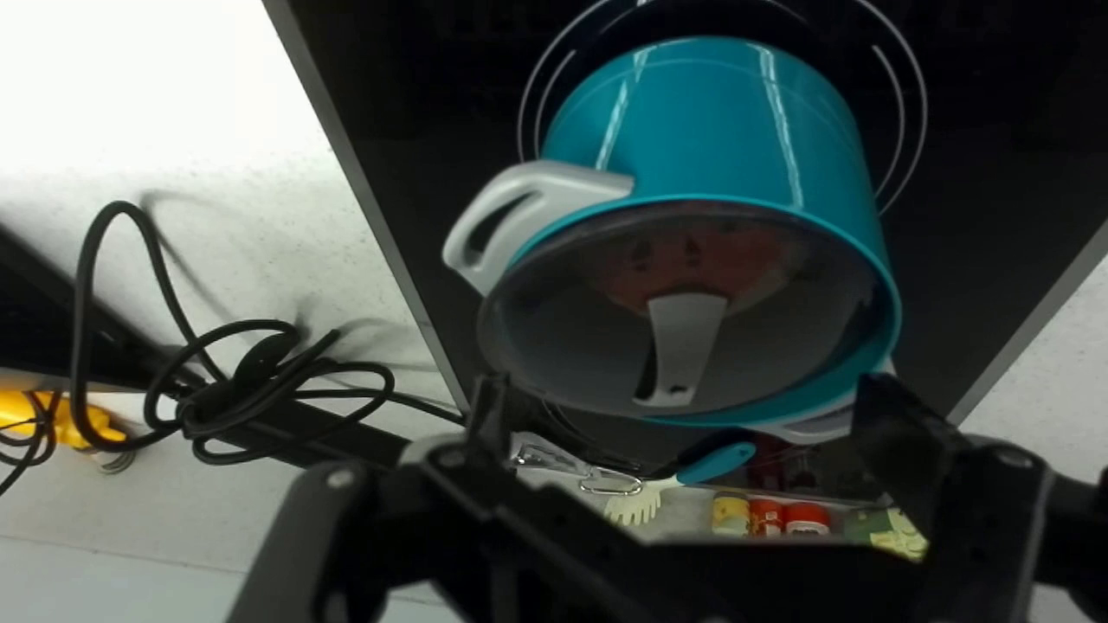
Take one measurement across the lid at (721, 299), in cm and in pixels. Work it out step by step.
Actual size ≈ 10.8 cm
Opposite edges: (479, 341), (875, 273)
Size in pixels = sqrt((875 - 479)^2 + (341 - 273)^2) = 402 px
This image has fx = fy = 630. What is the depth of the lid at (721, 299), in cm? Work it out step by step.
Depth = focal length * actual size / size in pixels = 630 * 10.8 / 402 = 16.9 cm
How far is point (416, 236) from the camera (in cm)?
29.8
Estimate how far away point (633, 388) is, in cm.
20.0
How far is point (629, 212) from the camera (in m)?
0.15
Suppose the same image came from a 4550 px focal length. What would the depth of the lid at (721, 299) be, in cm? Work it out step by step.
Depth = focal length * actual size / size in pixels = 4550 * 10.8 / 402 = 122.2 cm
